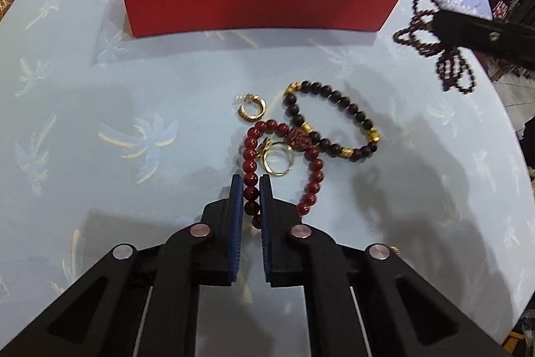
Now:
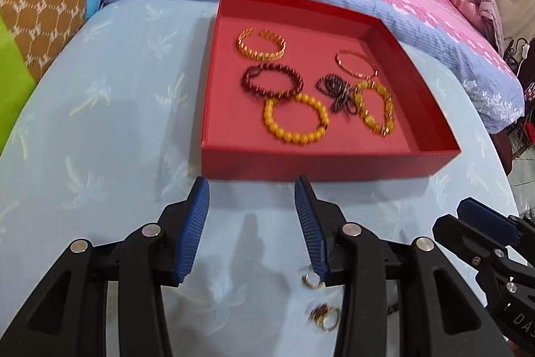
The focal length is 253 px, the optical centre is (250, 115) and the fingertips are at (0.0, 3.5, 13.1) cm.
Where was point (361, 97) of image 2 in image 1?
out of view
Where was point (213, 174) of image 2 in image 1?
[143, 28]
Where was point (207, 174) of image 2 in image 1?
[137, 30]
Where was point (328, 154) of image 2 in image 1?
out of view
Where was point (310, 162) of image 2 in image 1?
out of view
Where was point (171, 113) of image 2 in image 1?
[110, 1]
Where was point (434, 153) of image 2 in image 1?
out of view
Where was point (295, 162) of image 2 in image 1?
out of view
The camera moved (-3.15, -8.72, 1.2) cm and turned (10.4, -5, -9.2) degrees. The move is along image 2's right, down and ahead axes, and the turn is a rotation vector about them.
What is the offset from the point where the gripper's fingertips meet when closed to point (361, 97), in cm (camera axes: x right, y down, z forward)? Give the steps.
In image 1: out of view, so can't triangulate
Depth ≈ 26.1 cm
Right of the camera ≈ 12.3 cm
Down from the camera ≈ -2.1 cm
Offset = (right, down, depth) - fingertips = (12.3, -2.1, 26.1) - (0.0, 3.5, 13.1) = (12.3, -5.6, 13.0) cm
Between the fingers? no
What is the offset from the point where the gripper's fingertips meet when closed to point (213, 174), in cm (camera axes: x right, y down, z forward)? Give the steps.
In image 1: (143, 28)
Lens distortion: too large to triangulate
Depth ≈ 17.6 cm
Right of the camera = (x - centre x) * depth / focal length = (213 - 250) * 17.6 / 253 = -2.6 cm
Down from the camera = (y - centre y) * depth / focal length = (174 - 115) * 17.6 / 253 = 4.1 cm
Offset = (right, down, depth) - fingertips = (-2.6, 4.1, 17.6) - (0.0, 3.5, 13.1) = (-2.6, 0.6, 4.5) cm
Between the fingers? no
